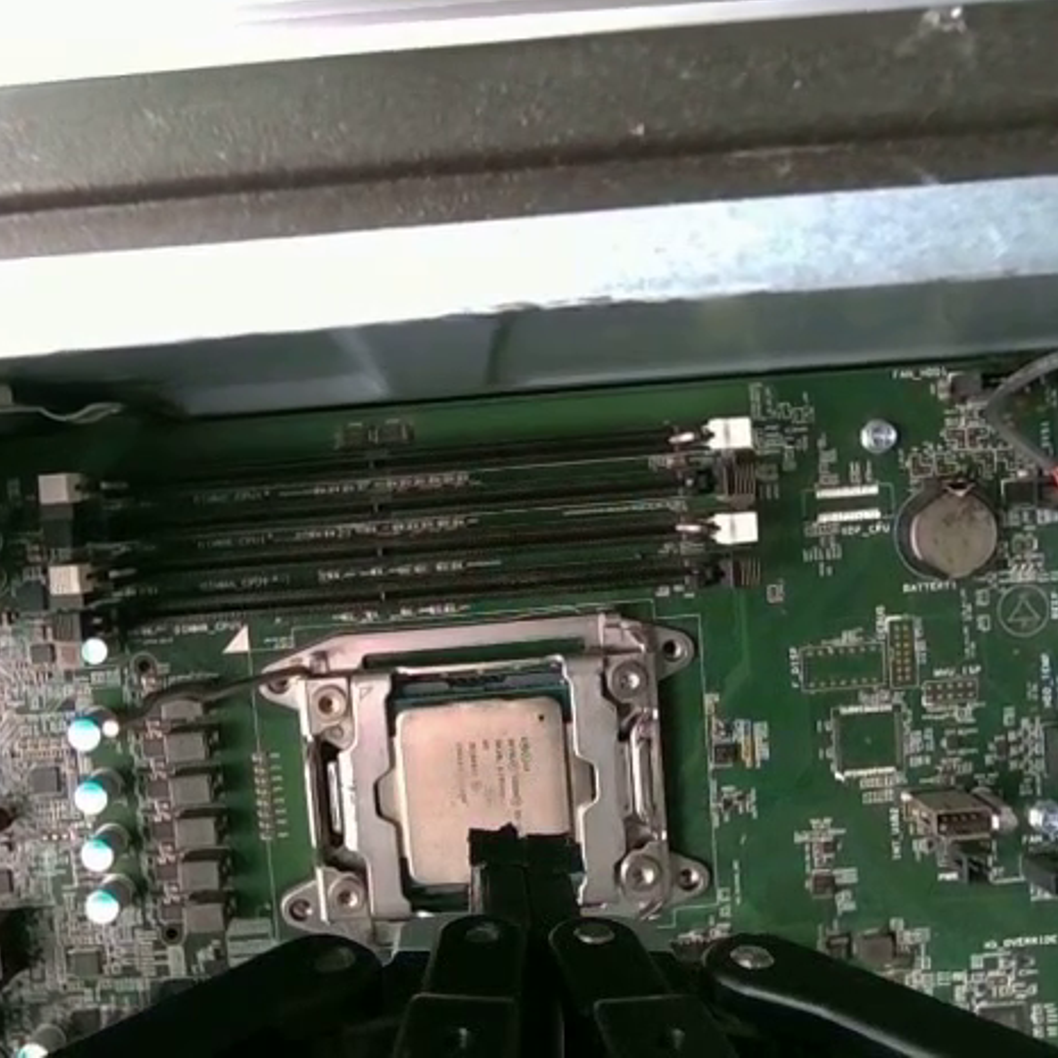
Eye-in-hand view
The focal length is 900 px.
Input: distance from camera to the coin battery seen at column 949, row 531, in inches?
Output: 8.1 inches
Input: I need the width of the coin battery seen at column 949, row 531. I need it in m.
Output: 0.023 meters
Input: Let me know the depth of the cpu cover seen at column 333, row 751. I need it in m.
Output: 0.212 meters
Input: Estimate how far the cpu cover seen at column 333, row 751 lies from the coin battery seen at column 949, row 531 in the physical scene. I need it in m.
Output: 0.152 meters
